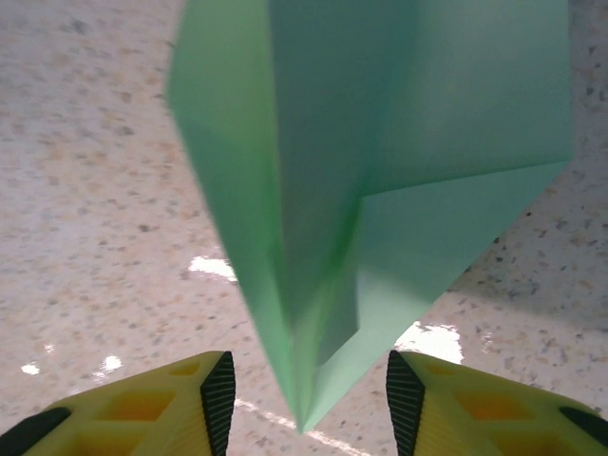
[INFO] the paper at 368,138 lateral side relative to the gripper: Right
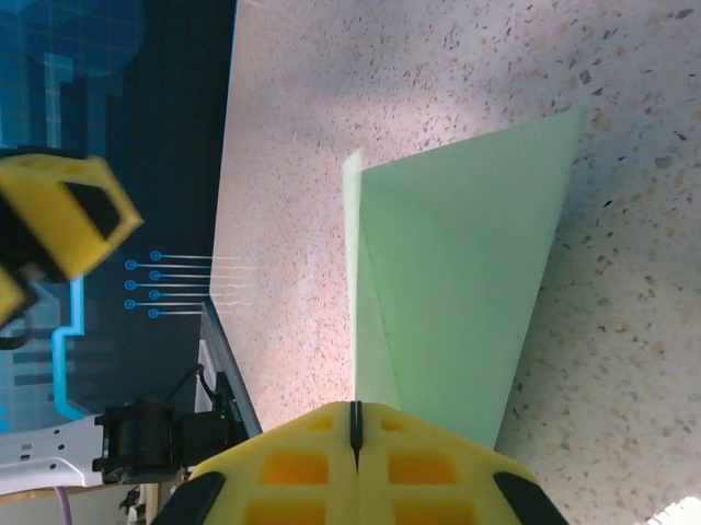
[INFO] the paper at 451,223 lateral side relative to the gripper: Right
